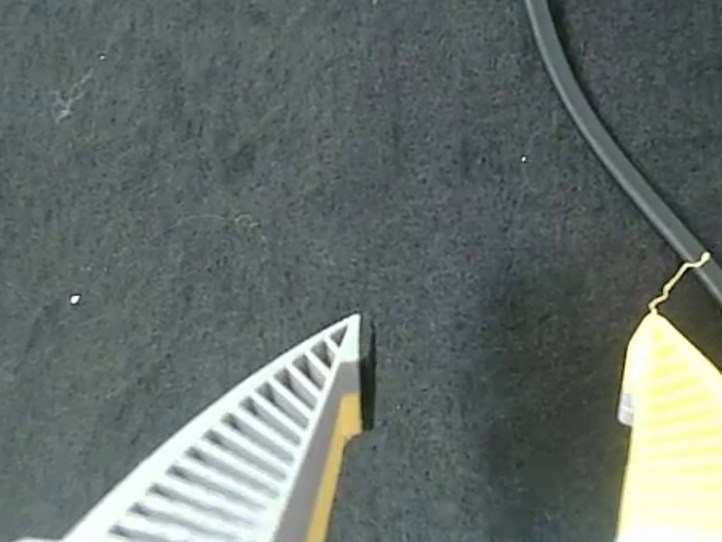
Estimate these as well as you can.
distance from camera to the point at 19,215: 203 mm
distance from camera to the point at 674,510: 86 mm
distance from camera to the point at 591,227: 147 mm
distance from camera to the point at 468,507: 150 mm
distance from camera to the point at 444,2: 165 mm
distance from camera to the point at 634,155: 145 mm
